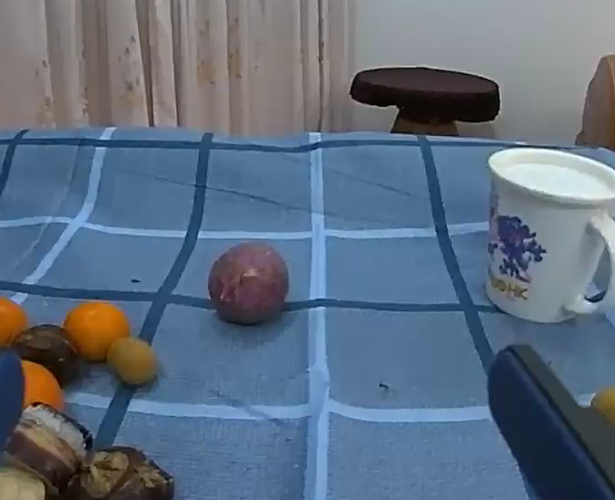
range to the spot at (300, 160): 509 millimetres.
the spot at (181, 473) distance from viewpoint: 240 millimetres.
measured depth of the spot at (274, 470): 243 millimetres.
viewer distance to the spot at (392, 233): 463 millimetres.
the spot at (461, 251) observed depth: 441 millimetres.
